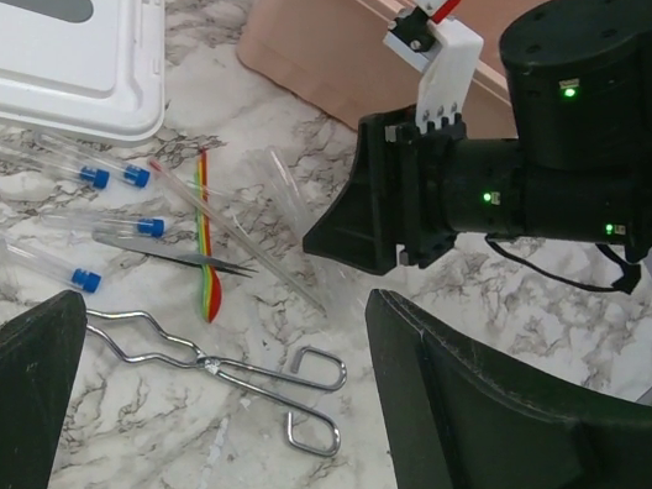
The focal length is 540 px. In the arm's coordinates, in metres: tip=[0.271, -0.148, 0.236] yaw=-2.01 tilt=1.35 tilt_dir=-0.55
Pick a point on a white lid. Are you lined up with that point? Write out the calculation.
White lid: pixel (0, 25)
Going straight down, the gripper lands at: (81, 409)
Gap right in the image ≈ -0.096 m
Gap up in the image ≈ 0.254 m
Image right, in the arm's axes = (cos(yaw), sin(yaw)) = (cos(-2.01), sin(-2.01)) = (-0.425, -0.905)
Image up, in the arm's axes = (-sin(yaw), cos(yaw)) = (0.905, -0.425)
Move = gap right · image right + gap up · image up = -0.096 · (-0.425, -0.905) + 0.254 · (0.905, -0.425) = (0.271, -0.021) m
New position = tip + move = (0.271, -0.148) + (0.271, -0.021) = (0.542, -0.169) m
Length of the move = √(0.271² + (-0.021)²) = 0.272 m
Lined up (within 0.02 m)? 0.272 ≥ 0.02, so no
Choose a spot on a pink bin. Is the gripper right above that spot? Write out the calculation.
Pink bin: pixel (324, 11)
Going straight down, the gripper lands at: (81, 409)
Gap right in the image ≈ 0.118 m
Gap up in the image ≈ 0.278 m
Image right, in the arm's axes = (cos(yaw), sin(yaw)) = (cos(-2.01), sin(-2.01)) = (-0.425, -0.905)
Image up, in the arm's axes = (-sin(yaw), cos(yaw)) = (0.905, -0.425)
Move = gap right · image right + gap up · image up = 0.118 · (-0.425, -0.905) + 0.278 · (0.905, -0.425) = (0.201, -0.225) m
New position = tip + move = (0.271, -0.148) + (0.201, -0.225) = (0.472, -0.373) m
Length of the move = √(0.201² + (-0.225)²) = 0.302 m
Lined up (within 0.02 m)? 0.302 ≥ 0.02, so no
